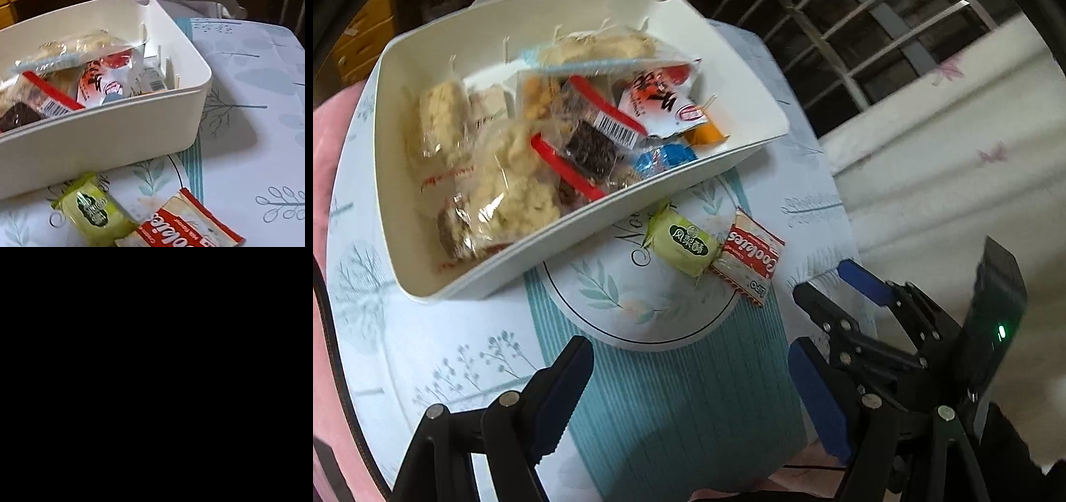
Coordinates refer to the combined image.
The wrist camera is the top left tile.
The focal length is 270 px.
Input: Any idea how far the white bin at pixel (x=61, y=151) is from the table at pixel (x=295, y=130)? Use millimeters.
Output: Around 253 mm, point to point.
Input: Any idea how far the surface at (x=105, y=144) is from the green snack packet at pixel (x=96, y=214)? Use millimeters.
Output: Around 59 mm, point to point.
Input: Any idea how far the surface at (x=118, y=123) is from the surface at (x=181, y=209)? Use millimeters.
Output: Around 87 mm, point to point.
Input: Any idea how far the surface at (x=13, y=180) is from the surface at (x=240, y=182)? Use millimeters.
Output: Around 214 mm, point to point.
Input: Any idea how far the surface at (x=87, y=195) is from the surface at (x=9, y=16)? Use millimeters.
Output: Around 1302 mm, point to point.
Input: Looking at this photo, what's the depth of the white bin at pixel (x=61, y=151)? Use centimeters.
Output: About 21 cm.
